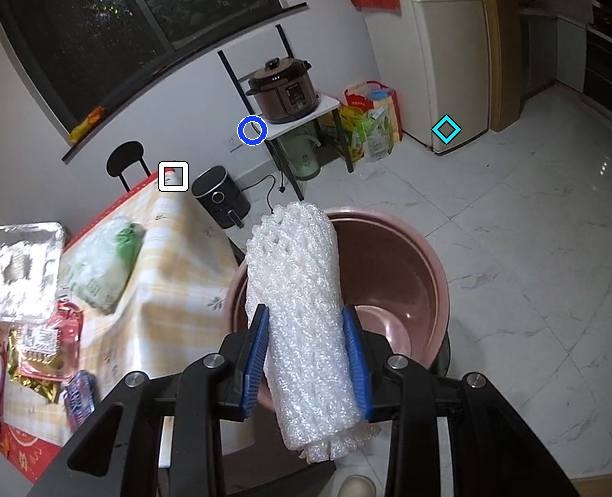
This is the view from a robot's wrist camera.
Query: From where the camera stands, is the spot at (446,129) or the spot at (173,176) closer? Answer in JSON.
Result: {"value": "spot at (173,176)"}
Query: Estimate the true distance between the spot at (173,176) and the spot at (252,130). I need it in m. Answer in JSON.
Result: {"value_m": 1.053}
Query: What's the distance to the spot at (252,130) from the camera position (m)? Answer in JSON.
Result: {"value_m": 1.455}
